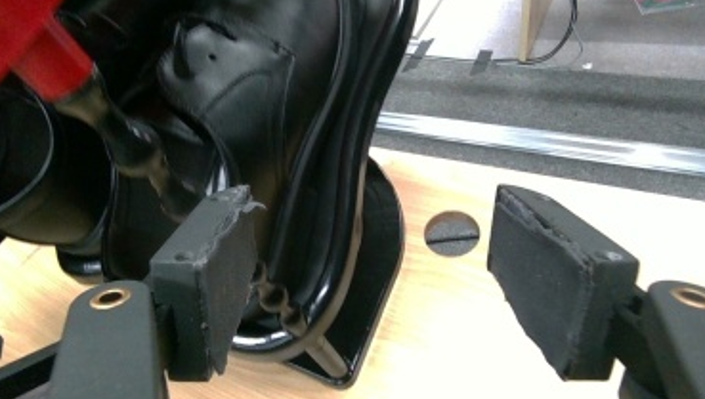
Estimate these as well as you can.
distance from camera to the spot at pixel (644, 172) = 112.4 centimetres.
direct distance the spot at pixel (486, 44)–the spot at pixel (644, 172) = 75.6 centimetres.
camera range to the spot at pixel (457, 132) = 135.3 centimetres.
estimated depth of the spot at pixel (106, 167) = 28.9 centimetres.
the spot at pixel (470, 77) observed depth = 150.7 centimetres.
line length the spot at pixel (230, 29) to the spot at pixel (457, 132) = 121.0 centimetres.
